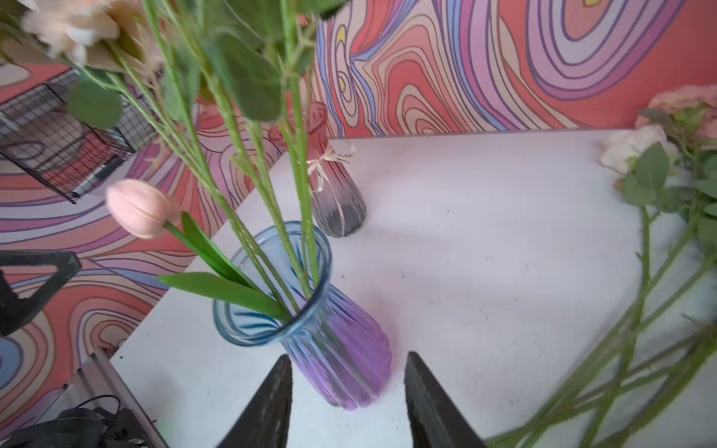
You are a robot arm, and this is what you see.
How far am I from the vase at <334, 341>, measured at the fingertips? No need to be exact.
approximately 14 cm
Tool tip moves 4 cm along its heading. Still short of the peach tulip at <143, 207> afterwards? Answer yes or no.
yes
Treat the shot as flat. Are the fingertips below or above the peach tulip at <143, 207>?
below
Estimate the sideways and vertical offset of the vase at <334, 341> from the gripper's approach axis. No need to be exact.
left by 1 cm, down by 11 cm
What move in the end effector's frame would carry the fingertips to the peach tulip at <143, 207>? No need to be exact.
left by 13 cm, up by 2 cm, forward by 9 cm
